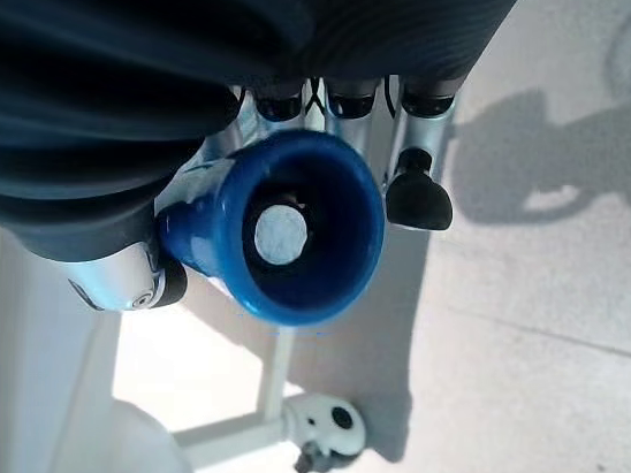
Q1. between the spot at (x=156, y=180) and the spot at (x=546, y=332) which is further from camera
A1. spot at (x=546, y=332)

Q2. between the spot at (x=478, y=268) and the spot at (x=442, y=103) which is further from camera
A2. spot at (x=478, y=268)

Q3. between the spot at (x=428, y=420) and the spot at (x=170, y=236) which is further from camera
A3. spot at (x=428, y=420)

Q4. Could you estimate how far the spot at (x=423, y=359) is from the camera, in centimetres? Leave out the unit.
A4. 51.7

